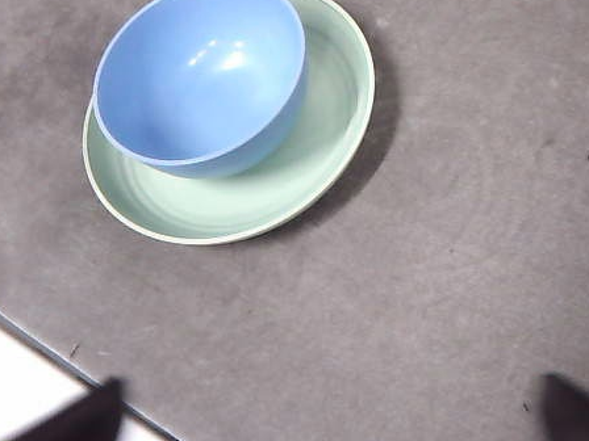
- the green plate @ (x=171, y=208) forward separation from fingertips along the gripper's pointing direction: 269 mm
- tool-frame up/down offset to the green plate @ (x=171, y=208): 42 mm down
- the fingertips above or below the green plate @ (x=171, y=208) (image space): below
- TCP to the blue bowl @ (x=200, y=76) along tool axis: 321 mm
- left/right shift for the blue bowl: 91 mm to the left
